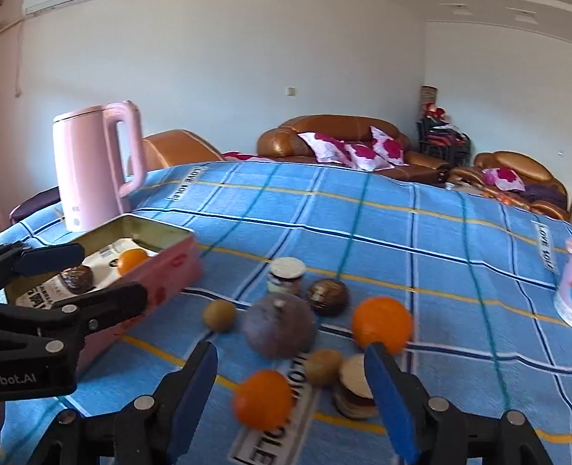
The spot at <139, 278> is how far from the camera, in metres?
~0.22 metres
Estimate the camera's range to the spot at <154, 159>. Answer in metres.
~1.22 metres
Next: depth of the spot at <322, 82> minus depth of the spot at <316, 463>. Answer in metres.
~2.69 metres
